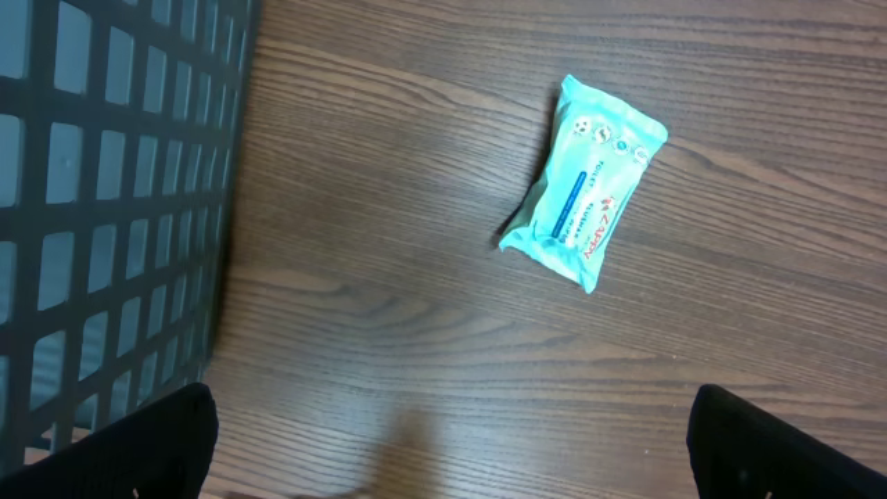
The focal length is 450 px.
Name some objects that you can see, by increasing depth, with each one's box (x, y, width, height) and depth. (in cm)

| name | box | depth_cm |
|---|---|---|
| gray plastic basket | [0, 0, 259, 475] | 17.2 |
| light blue plastic packet | [499, 75, 169, 219] | 30.2 |

